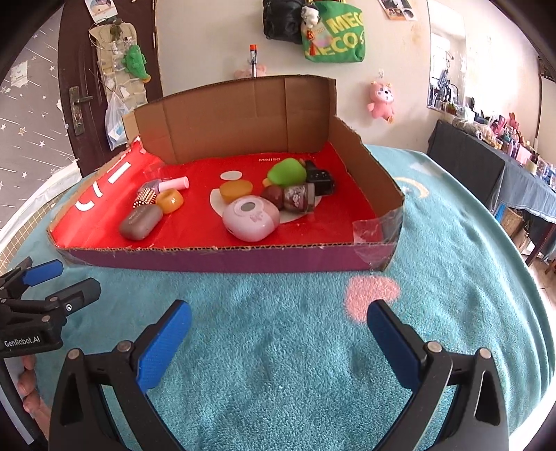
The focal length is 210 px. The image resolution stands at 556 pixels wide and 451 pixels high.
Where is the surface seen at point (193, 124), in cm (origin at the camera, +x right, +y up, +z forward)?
(-14.6, 20.2, 30.7)

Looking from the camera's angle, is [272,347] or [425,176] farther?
[425,176]

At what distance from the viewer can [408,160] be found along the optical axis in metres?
0.354

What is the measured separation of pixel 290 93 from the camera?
27.3 cm

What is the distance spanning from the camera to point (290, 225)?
20.5 cm

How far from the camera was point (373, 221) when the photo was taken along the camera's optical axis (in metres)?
0.111

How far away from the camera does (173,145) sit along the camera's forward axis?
332mm

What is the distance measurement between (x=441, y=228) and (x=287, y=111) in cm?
27.8

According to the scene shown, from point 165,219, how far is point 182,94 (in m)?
0.226

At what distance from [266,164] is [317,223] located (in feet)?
0.536

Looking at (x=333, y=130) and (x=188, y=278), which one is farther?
(x=333, y=130)

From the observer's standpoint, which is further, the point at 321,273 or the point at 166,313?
the point at 321,273

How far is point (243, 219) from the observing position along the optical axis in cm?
17.9

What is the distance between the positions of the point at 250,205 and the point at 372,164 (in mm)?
112

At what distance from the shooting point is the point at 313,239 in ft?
0.612

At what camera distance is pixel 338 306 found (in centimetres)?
14.1

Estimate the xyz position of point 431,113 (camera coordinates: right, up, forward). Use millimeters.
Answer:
(978, 819, 913)
